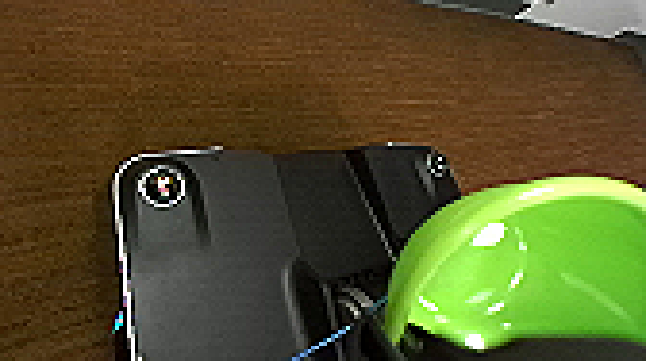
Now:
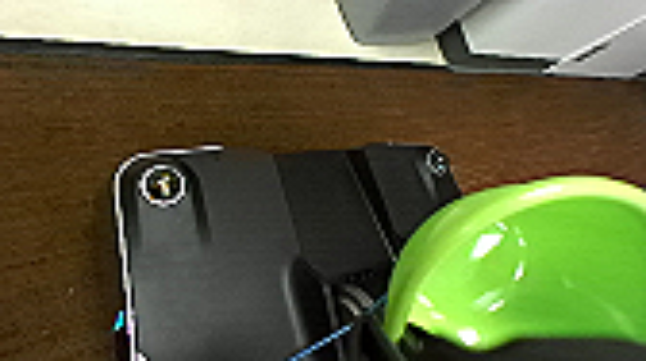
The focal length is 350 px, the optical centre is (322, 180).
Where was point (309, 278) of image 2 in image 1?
[309, 280]
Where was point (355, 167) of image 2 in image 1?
[355, 168]
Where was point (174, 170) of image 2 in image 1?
[174, 172]
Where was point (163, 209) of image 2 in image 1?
[163, 209]
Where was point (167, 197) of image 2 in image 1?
[166, 198]
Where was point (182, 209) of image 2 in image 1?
[182, 210]
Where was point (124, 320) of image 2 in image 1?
[124, 324]
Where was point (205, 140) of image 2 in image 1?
[205, 141]
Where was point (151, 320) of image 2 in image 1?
[151, 324]
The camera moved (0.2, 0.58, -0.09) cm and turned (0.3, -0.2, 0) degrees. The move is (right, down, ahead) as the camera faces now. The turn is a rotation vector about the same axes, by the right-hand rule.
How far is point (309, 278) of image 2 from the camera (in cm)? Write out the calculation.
Match in image 1: (309, 280)
Lens distortion: small
Corrected for the turn = (309, 280) rotated by (-0.3, 0.2, 0) degrees = (310, 282)
Shift in y = 282 - 278 = 4 px, too small to triangulate
Depth by eye ~ 47.7 cm
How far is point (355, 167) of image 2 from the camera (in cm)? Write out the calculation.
Match in image 1: (355, 168)
Lens distortion: small
Corrected for the turn = (355, 168) rotated by (-0.3, 0.2, 0) degrees = (356, 170)
Shift in y = 170 - 167 = 3 px, too small to triangulate
Depth by eye ~ 69.4 cm
